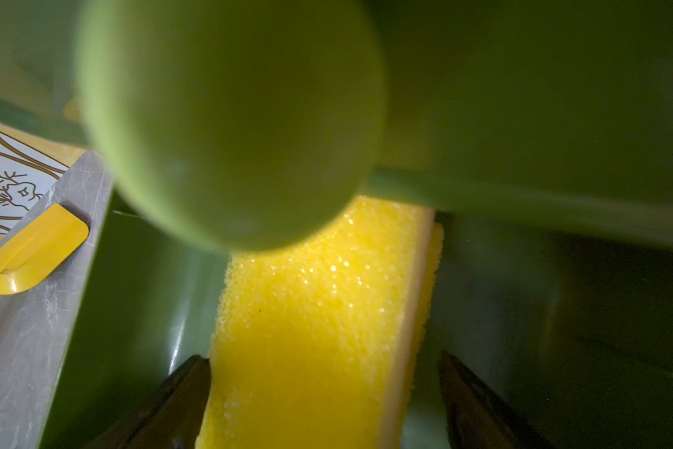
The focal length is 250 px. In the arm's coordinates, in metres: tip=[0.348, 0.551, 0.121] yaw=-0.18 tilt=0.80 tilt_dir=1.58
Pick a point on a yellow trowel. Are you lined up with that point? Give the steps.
Yellow trowel: pixel (27, 254)
Going straight down, the gripper lands at: (319, 369)
Gap right in the image: about -0.303 m
Gap up in the image: about 0.068 m
Image right, in the arm's axes = (cos(yaw), sin(yaw)) = (cos(-0.18), sin(-0.18)) = (0.984, -0.179)
Image up, in the arm's axes = (-sin(yaw), cos(yaw)) = (0.179, 0.984)
Move = gap right * image right + gap up * image up = -0.303 * (0.984, -0.179) + 0.068 * (0.179, 0.984) = (-0.286, 0.121) m
New position = tip + move = (0.348, 0.551) + (-0.286, 0.121) = (0.062, 0.672) m
Distance to move = sqrt((-0.286)^2 + 0.121^2) = 0.311 m
Lined up (within 0.02 m)? 0.311 >= 0.02, so no
